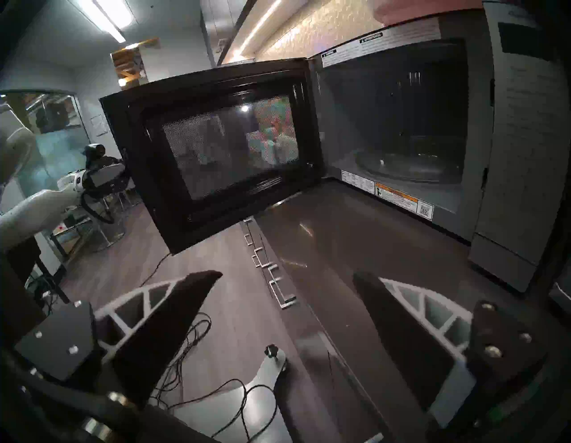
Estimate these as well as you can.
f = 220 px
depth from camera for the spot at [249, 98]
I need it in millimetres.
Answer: 419
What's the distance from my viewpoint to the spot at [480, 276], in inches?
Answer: 9.1
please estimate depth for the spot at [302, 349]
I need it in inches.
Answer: 39.4
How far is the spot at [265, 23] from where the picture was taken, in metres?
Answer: 1.031
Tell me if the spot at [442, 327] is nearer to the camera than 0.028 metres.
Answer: no
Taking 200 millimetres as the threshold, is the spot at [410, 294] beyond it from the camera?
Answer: no
